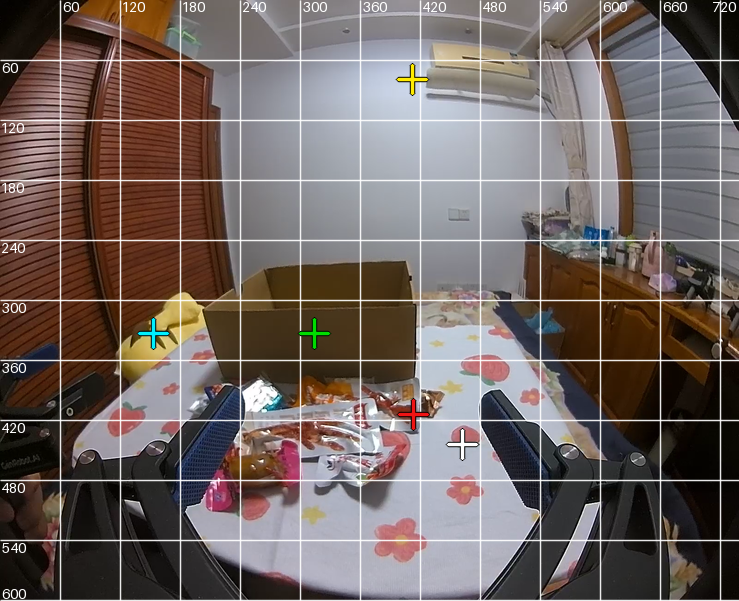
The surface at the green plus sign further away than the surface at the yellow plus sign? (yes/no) No
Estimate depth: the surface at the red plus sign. 30.7 centimeters
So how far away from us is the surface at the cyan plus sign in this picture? 65.5 centimeters
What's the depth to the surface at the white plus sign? 27.2 centimeters
